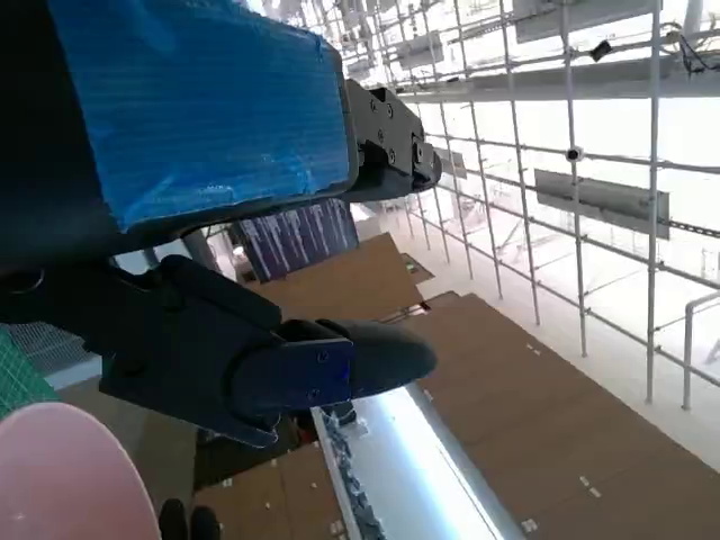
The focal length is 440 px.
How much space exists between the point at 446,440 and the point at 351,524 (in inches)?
26.10

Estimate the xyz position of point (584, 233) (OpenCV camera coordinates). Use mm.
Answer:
(1681, -295, 3269)

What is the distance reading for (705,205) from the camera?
238.4 centimetres

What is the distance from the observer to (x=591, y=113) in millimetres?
2825

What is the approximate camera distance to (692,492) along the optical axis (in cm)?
182.1

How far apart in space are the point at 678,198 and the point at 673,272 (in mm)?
480

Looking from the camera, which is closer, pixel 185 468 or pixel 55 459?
pixel 55 459

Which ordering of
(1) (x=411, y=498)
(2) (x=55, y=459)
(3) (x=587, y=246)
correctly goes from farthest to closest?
1. (3) (x=587, y=246)
2. (1) (x=411, y=498)
3. (2) (x=55, y=459)

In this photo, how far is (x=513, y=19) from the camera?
3.060 m

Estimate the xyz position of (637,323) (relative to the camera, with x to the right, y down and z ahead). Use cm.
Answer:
(191.4, 34.7, 300.6)

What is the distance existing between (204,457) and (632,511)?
234.5 cm

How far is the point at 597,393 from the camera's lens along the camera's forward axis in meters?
2.390

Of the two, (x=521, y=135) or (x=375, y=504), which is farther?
(x=521, y=135)

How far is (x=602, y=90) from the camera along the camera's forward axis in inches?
102.20

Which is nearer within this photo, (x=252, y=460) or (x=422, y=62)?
(x=252, y=460)

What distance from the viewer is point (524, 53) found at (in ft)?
10.350

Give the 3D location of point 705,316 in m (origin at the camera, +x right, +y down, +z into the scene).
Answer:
(2.097, 0.264, 2.637)

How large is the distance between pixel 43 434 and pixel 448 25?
4.429m

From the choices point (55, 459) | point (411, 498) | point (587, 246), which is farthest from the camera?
point (587, 246)

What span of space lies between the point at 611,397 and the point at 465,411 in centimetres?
77.6

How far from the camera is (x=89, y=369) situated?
1244 mm

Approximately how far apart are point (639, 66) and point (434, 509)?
260.8 centimetres

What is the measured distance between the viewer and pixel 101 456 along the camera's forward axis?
280 mm
